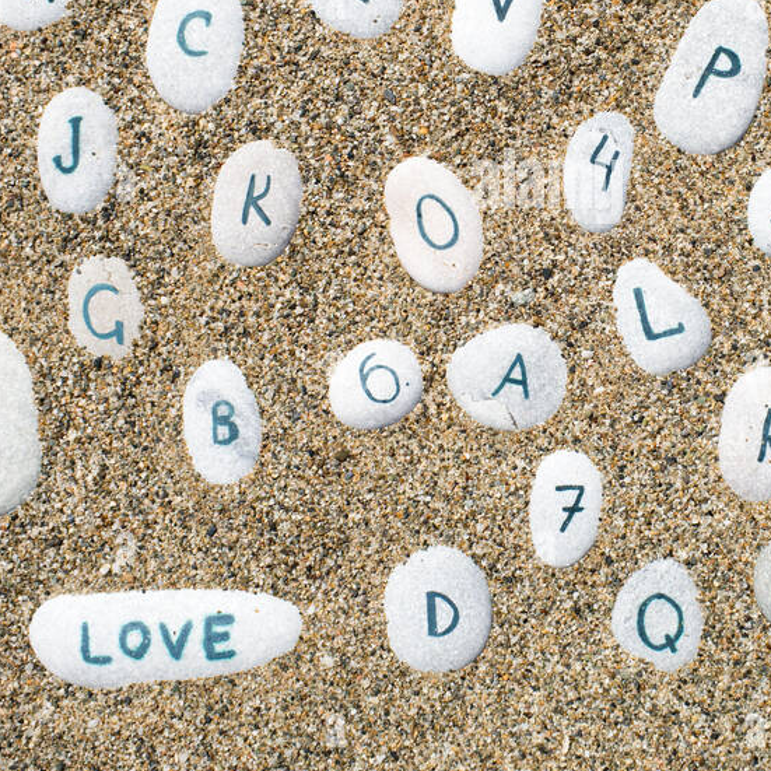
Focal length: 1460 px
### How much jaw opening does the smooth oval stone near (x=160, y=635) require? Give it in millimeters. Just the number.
24

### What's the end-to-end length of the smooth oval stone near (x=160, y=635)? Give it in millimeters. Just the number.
75

